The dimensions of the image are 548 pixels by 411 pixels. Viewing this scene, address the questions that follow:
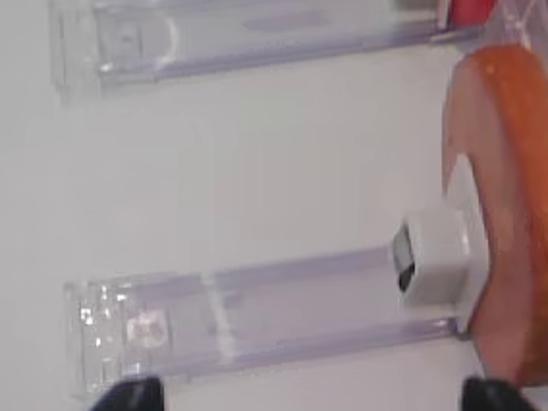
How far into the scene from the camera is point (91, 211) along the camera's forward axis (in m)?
0.33

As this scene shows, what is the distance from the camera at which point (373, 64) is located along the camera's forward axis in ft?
1.16

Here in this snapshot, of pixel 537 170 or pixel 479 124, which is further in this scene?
pixel 479 124

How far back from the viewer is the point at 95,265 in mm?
324

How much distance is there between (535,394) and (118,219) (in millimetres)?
151

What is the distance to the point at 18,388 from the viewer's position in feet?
1.01

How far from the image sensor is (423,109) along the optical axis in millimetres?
344

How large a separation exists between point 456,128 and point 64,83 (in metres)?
0.15

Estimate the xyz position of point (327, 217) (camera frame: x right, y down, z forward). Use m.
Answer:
(0.018, 0.004, 0.327)

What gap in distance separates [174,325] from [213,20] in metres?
0.12

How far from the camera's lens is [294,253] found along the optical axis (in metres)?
0.32

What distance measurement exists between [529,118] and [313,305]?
0.369ft

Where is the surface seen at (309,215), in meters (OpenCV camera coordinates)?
(0.012, 0.003, 0.328)

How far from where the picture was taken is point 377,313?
1.021ft

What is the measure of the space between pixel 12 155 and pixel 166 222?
6.3cm

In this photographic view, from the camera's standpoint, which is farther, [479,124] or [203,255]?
[203,255]

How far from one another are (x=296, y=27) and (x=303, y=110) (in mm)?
37

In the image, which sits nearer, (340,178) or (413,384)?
(413,384)

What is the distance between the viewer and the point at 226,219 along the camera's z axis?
1.079 feet

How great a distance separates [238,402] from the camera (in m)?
0.30

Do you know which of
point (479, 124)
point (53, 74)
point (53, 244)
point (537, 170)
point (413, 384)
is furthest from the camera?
point (53, 74)

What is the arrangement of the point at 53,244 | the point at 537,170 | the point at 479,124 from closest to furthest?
1. the point at 537,170
2. the point at 479,124
3. the point at 53,244

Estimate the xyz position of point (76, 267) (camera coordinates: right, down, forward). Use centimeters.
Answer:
(-6.7, 2.1, 32.4)
